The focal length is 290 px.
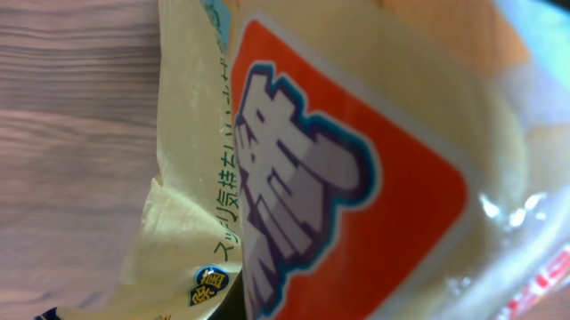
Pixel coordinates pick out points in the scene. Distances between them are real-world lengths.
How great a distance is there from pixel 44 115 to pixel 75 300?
17.1cm

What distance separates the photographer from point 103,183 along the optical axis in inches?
8.50

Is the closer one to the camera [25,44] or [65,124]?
[25,44]

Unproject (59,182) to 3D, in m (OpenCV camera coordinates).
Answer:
(-0.168, 0.016, 0.213)

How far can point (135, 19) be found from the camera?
0.576 ft

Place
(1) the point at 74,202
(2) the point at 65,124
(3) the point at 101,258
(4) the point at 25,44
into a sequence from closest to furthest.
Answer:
1. (4) the point at 25,44
2. (2) the point at 65,124
3. (1) the point at 74,202
4. (3) the point at 101,258

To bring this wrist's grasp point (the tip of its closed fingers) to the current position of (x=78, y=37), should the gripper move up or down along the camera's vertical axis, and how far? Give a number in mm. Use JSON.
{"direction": "up", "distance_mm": 110}

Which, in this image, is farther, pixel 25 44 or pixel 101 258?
pixel 101 258

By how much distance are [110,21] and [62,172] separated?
0.115 meters

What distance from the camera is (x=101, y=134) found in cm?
20.1

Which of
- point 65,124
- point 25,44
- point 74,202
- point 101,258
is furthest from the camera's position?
point 101,258

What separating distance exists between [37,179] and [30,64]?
0.083m

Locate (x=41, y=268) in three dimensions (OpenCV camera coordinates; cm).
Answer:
(-20.6, 9.1, 24.1)

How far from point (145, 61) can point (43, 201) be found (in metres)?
0.137

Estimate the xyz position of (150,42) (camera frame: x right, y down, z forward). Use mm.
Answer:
(-85, -75, 181)

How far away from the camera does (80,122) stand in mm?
197

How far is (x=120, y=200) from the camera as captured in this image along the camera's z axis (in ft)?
0.729

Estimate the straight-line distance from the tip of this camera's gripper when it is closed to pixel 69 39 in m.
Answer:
0.190

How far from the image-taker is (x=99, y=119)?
0.647ft

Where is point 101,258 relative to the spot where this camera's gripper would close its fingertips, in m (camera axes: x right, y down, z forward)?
(-0.155, 0.049, 0.147)

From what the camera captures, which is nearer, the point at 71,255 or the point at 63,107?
the point at 63,107

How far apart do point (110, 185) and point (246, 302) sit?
19.9 cm

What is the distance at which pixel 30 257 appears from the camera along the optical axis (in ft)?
0.774

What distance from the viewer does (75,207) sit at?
221 millimetres

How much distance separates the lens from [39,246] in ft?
0.763

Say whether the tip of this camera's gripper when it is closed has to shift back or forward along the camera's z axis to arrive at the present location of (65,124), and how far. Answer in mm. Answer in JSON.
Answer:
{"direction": "forward", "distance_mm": 101}

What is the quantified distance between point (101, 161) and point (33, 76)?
0.217ft
